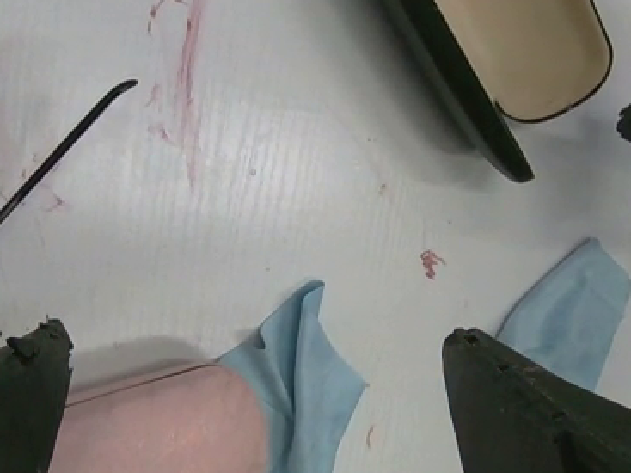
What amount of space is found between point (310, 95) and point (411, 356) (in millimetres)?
140

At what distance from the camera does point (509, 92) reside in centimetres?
35.2

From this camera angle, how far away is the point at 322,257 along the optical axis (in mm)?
306

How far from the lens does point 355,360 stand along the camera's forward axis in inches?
12.68

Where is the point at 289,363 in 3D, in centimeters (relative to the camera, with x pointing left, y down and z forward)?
(1.1, 5.6, 29.4)

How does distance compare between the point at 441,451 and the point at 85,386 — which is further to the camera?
the point at 441,451

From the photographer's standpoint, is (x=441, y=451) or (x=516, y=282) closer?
(x=441, y=451)

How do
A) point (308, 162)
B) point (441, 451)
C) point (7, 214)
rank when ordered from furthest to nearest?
point (441, 451), point (308, 162), point (7, 214)

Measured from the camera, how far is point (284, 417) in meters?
0.29

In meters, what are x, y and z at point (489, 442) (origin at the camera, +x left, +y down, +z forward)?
(-0.031, 0.037, 0.121)

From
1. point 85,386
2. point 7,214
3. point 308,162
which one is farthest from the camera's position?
point 308,162

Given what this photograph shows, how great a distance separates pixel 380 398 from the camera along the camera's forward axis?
333 mm

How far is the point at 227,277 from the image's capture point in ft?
0.92

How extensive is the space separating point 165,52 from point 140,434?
0.14 metres

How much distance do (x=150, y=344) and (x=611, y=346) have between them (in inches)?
12.48

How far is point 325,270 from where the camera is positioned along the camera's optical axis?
1.010ft

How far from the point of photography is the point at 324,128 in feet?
0.99

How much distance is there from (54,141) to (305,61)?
0.11m

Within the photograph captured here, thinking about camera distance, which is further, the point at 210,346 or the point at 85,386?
the point at 210,346

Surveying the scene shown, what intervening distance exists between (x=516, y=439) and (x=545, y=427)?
0.01 meters

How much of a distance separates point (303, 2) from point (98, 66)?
0.10 metres

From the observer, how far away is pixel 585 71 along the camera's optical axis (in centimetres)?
34.2

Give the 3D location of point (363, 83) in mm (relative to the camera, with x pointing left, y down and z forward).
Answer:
(-22, -70, 313)
